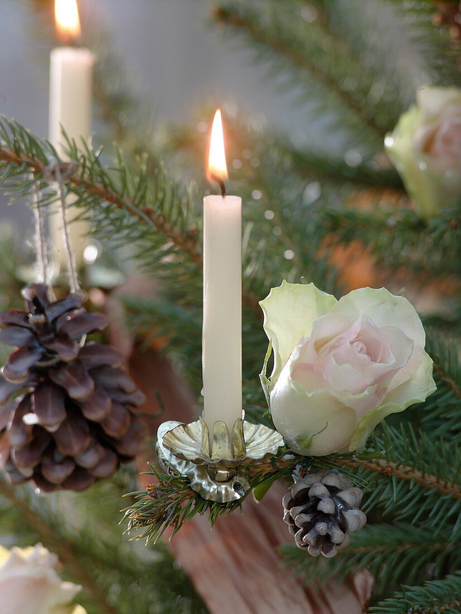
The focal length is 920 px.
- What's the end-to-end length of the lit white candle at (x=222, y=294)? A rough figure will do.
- In real life, the lit white candle at (x=222, y=294) is about 10 centimetres long.
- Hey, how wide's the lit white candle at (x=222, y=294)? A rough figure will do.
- From the image, the width of the lit white candle at (x=222, y=294) is estimated at 1 centimetre.
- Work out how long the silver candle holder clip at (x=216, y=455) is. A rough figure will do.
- Physically, the silver candle holder clip at (x=216, y=455) is about 4 centimetres in length.
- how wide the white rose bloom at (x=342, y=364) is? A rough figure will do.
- The white rose bloom at (x=342, y=364) is roughly 6 centimetres across.
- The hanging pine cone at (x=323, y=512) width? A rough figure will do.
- To fit around the hanging pine cone at (x=323, y=512), the fingers should spread 3 centimetres.
